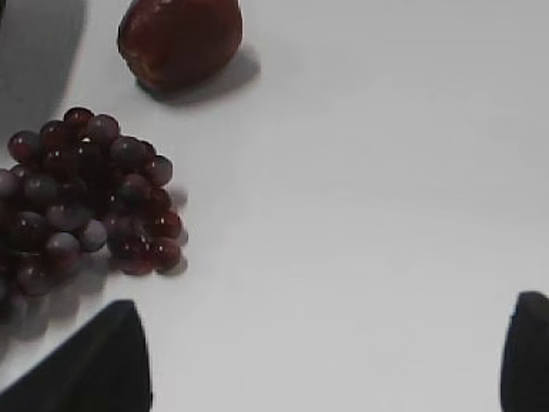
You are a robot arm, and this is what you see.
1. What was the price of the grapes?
The price of the grapes cannot be determined from the photo.
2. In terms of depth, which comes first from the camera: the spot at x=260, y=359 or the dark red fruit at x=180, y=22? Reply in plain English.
That would be the spot at x=260, y=359.
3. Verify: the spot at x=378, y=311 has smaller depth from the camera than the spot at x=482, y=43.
Yes.
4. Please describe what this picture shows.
The picture shows a bunch of dark red grapes and a rounded red object resembling a fruit on a plain white surface, with dark gripper fingers visible at the lower edges.
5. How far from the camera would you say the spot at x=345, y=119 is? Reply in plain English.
49 cm.
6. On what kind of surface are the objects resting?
The objects are resting on a plain, white surface.
